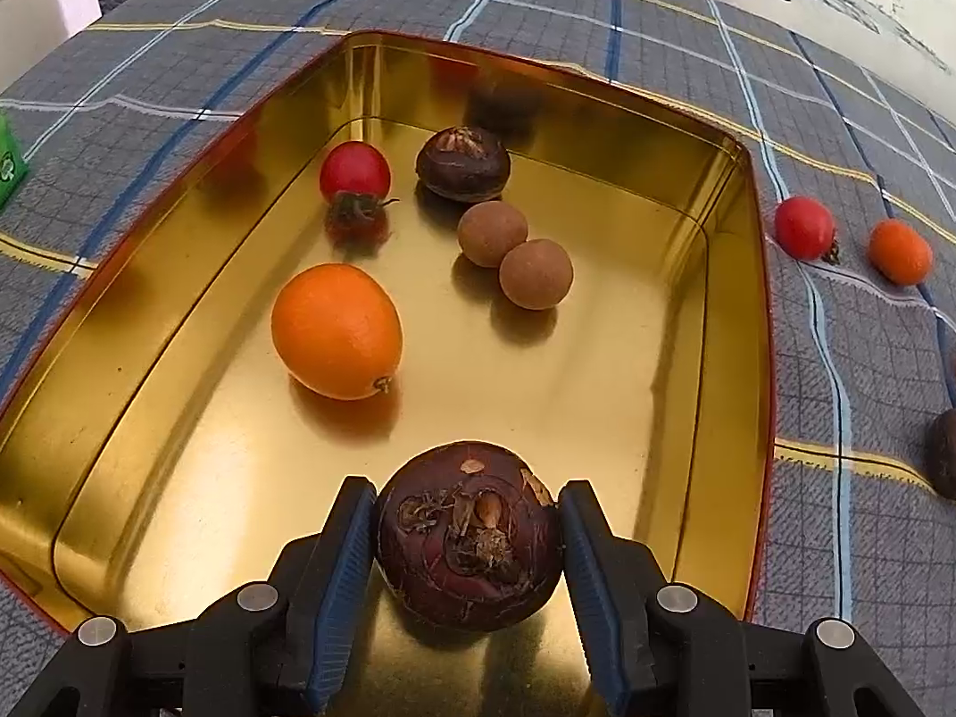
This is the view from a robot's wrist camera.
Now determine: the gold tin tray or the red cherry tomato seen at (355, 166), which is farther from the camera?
red cherry tomato
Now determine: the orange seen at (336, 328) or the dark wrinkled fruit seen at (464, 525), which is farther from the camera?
orange
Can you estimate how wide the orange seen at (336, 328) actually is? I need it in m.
0.036
